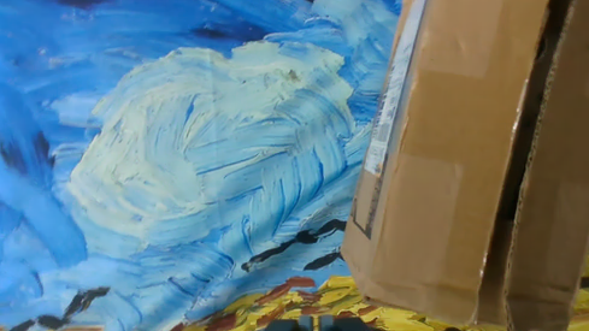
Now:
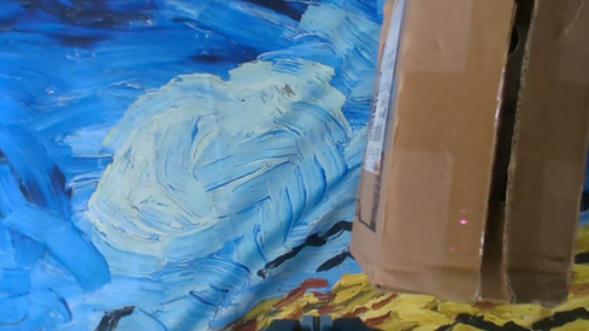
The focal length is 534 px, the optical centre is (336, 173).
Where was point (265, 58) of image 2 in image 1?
[272, 39]
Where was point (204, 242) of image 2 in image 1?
[189, 228]
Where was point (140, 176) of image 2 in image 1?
[128, 151]
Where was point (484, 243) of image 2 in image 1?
[486, 264]
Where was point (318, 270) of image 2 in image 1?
[305, 268]
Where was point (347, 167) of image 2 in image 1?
[347, 164]
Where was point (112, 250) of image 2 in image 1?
[92, 227]
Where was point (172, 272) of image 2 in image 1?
[153, 256]
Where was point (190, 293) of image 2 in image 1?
[170, 279]
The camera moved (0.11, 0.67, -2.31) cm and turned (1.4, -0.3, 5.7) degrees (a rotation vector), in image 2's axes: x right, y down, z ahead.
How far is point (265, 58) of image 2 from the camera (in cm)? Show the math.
Same point in image 1: (272, 39)
Lens distortion: small
Corrected for the turn = (272, 39) rotated by (-1.4, 0.3, -5.7) degrees = (263, 60)
Parallax in x = 263 - 265 = -2 px, too small to triangulate
Depth by eye ~ 44.3 cm
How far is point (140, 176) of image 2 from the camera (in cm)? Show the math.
Same point in image 1: (128, 151)
Lens distortion: small
Corrected for the turn = (128, 151) rotated by (-1.4, 0.3, -5.7) degrees = (131, 185)
Parallax in x = 131 - 140 = -9 px, too small to triangulate
Depth by eye ~ 43.6 cm
